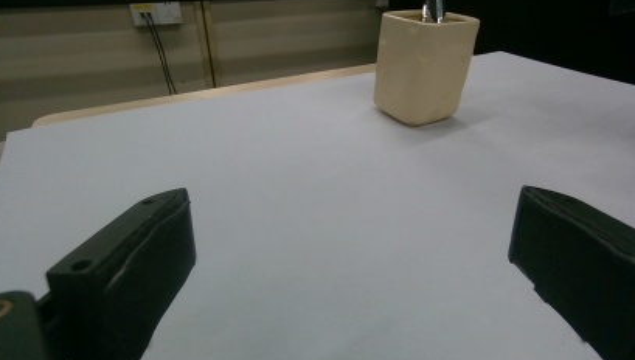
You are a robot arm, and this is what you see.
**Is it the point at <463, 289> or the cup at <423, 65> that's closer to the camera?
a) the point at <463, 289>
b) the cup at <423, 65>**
a

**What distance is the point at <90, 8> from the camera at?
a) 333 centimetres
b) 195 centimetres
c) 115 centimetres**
c

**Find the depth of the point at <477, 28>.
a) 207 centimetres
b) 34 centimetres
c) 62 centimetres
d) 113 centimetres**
b

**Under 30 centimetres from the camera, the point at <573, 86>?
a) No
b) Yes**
a

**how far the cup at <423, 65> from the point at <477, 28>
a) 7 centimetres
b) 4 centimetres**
a

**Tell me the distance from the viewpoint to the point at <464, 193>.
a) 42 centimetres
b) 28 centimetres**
b

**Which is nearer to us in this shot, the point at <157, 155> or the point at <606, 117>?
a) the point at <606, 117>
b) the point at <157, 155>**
b

